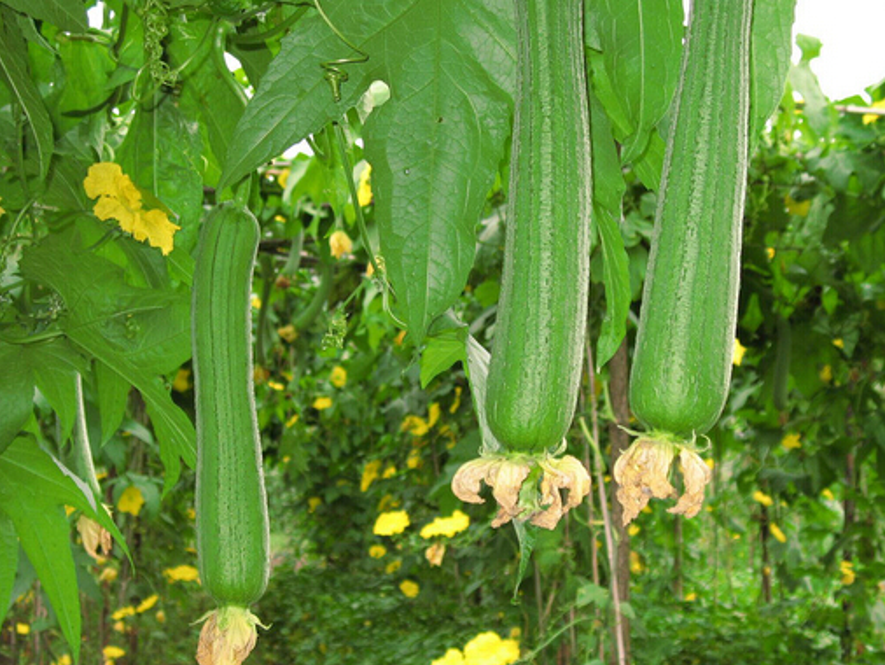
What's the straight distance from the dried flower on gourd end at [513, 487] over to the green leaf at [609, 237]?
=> 20.0 centimeters or so.
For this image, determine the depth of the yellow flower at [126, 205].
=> Maybe 116.6 centimeters.
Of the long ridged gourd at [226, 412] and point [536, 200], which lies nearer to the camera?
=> Point [536, 200] is closest.
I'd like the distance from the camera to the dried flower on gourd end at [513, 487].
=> 76.6 centimeters from the camera.
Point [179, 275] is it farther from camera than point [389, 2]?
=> Yep.
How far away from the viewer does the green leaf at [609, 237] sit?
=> It's about 89.3 centimeters away.
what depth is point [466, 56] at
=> Roughly 85.9 centimeters from the viewpoint.
